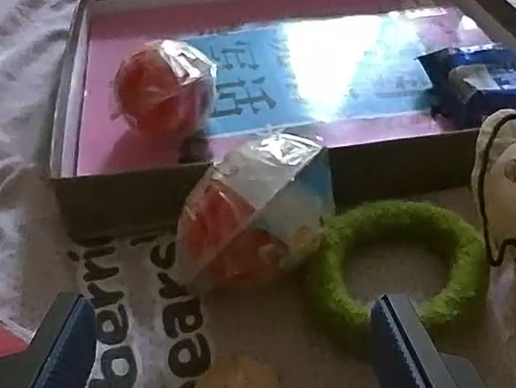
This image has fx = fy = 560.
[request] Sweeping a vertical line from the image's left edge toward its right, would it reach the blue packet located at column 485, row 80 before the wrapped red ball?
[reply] no
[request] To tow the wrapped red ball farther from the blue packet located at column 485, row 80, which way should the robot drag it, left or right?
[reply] left
